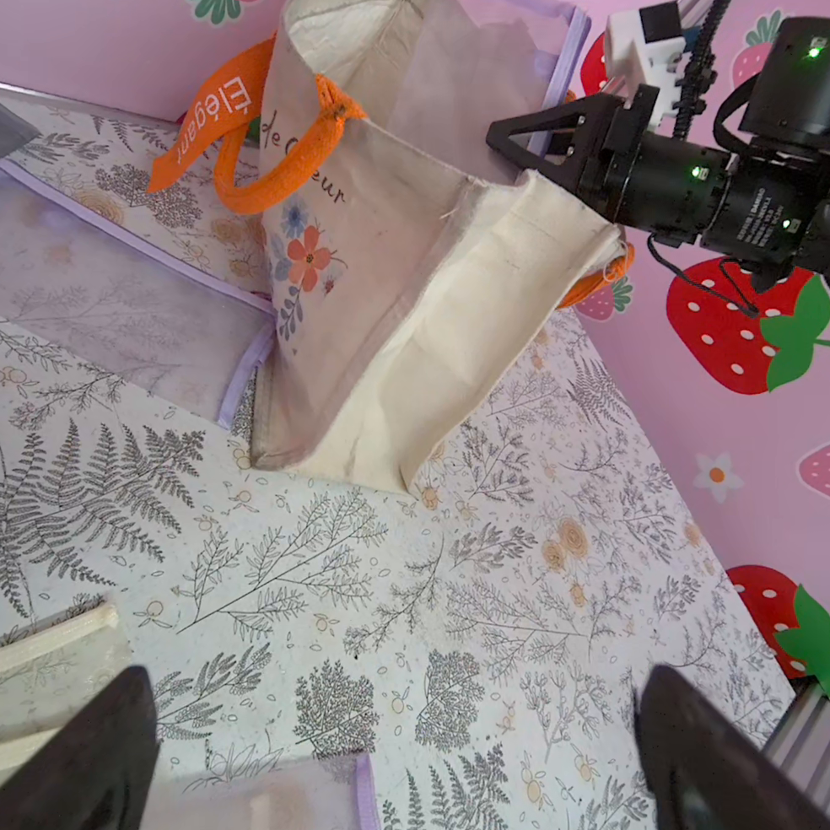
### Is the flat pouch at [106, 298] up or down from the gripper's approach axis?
down

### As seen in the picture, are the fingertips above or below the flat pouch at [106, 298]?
Below.

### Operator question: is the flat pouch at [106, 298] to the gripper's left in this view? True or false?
True.

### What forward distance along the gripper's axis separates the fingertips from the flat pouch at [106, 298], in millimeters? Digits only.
331

